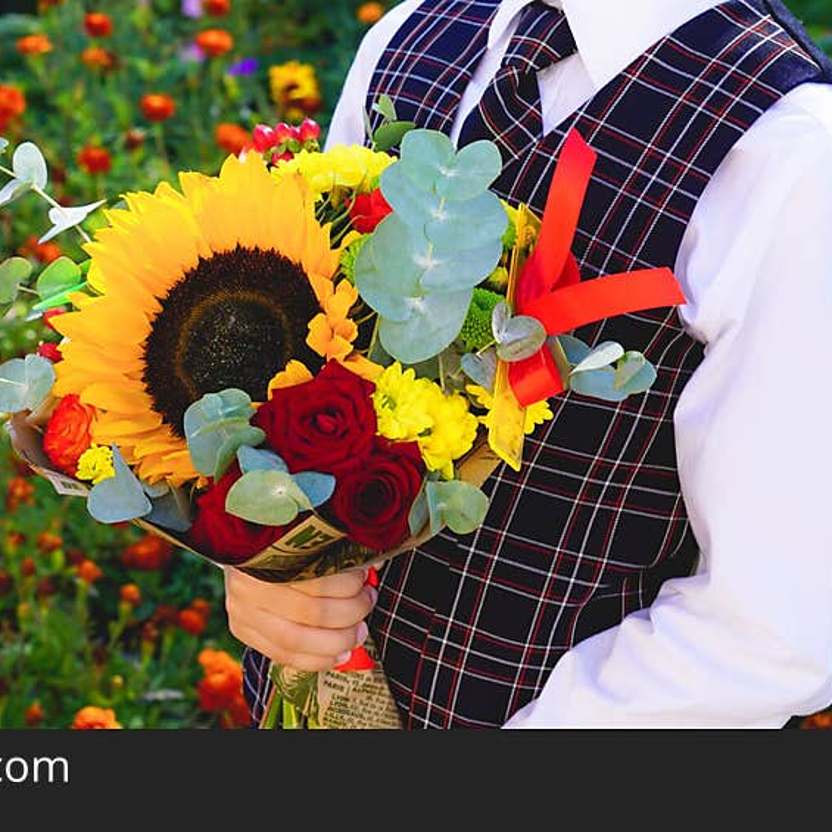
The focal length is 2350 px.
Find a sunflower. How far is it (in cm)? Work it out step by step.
Location: (199, 305)
Edge pixels: (93, 438), (308, 187)
Apparent span = sqrt((308 - 93)**2 + (438 - 187)**2) = 330 px
True span ~ 18.4 cm
Depth = focal length * true span / apparent span = 2350 * 18.4 / 330 = 131.0 cm
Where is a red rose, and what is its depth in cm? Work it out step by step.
Location: (321, 421)
Edge pixels: (267, 439), (374, 407)
Apparent span = sqrt((374 - 267)**2 + (439 - 407)**2) = 112 px
True span ~ 6.0 cm
Depth = focal length * true span / apparent span = 2350 * 6.0 / 112 = 125.9 cm
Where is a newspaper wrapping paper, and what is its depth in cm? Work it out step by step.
Location: (284, 569)
Edge pixels: (15, 418), (399, 714)
Apparent span = sqrt((399 - 15)**2 + (714 - 418)**2) = 485 px
True span ~ 28.7 cm
Depth = focal length * true span / apparent span = 2350 * 28.7 / 485 = 139.1 cm
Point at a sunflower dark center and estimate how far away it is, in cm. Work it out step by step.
Location: (228, 330)
Edge pixels: (149, 392), (302, 270)
Apparent span = sqrt((302 - 149)**2 + (392 - 270)**2) = 196 px
True span ~ 10.9 cm
Depth = focal length * true span / apparent span = 2350 * 10.9 / 196 = 130.7 cm
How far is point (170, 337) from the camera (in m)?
1.317
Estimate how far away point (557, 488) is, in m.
1.462
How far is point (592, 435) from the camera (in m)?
1.440
